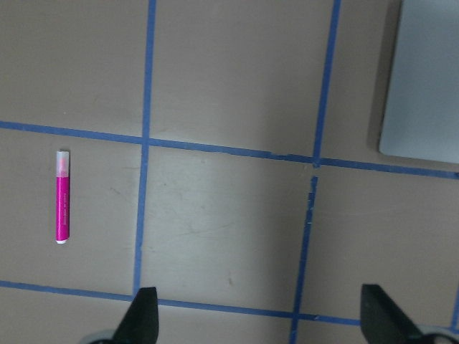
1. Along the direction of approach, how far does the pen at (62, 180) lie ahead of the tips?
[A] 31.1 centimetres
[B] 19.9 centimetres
A
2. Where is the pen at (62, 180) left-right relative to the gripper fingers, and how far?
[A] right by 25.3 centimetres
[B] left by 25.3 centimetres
B
